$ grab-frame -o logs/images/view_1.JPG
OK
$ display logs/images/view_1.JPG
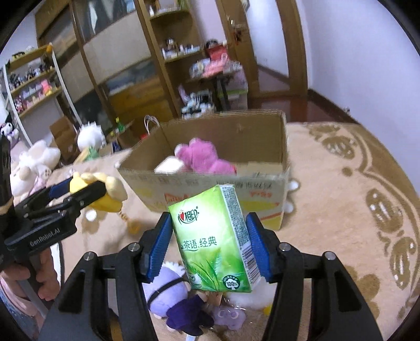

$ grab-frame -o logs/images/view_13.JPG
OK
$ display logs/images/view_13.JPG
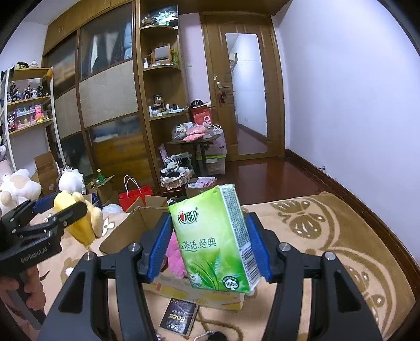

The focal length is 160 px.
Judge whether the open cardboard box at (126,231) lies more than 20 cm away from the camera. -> Yes.
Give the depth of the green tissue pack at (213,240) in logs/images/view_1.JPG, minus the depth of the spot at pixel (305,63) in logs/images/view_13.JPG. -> -105.1 cm.
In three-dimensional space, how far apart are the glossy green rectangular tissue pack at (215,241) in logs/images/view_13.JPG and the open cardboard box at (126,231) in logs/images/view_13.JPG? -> 27.5 cm.
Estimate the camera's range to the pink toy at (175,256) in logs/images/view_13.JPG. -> 26.4 cm.
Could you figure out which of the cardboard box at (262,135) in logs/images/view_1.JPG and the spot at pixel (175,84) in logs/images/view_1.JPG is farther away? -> The spot at pixel (175,84) in logs/images/view_1.JPG.
